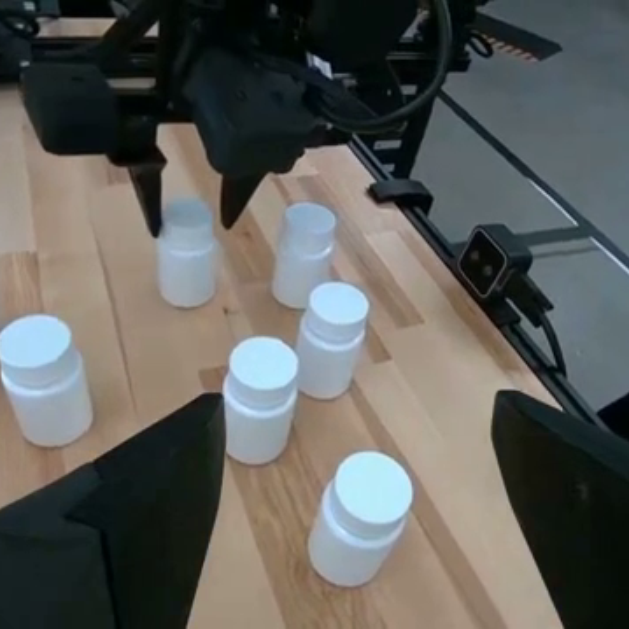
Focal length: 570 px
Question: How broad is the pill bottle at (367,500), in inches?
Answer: Around 1.5 in

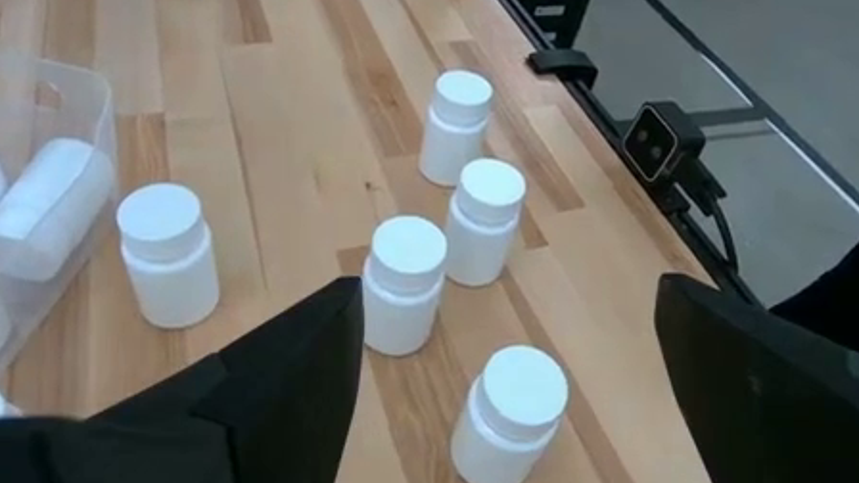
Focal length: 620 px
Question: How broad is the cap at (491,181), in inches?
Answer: Around 1.4 in

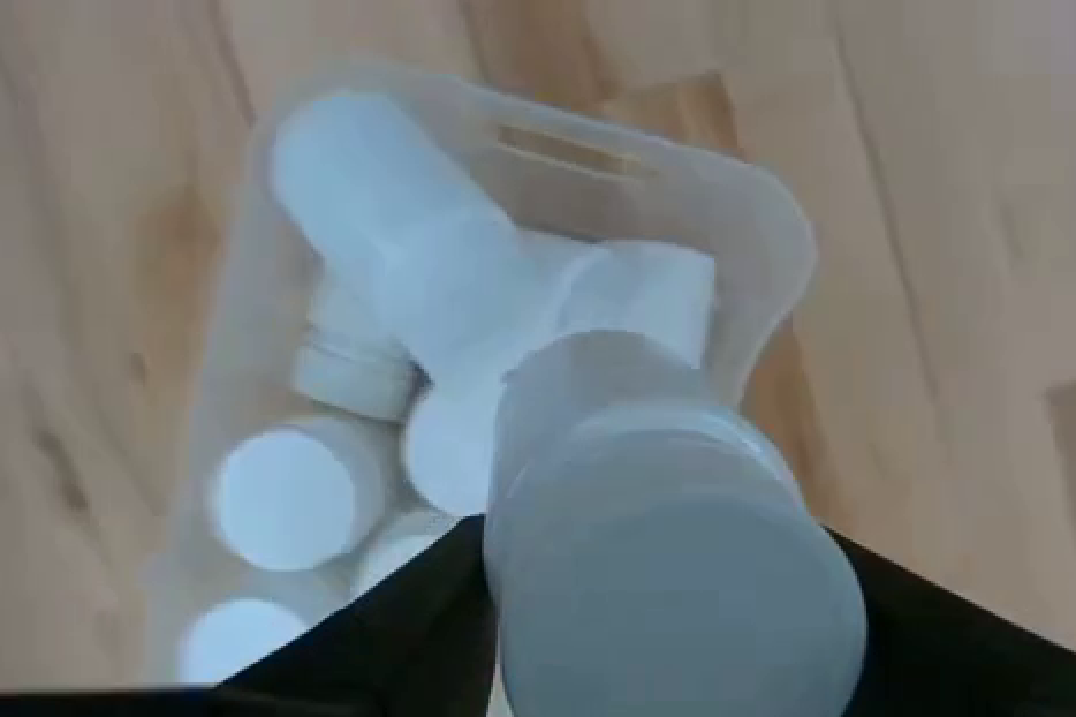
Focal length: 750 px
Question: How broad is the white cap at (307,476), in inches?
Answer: Around 1.8 in

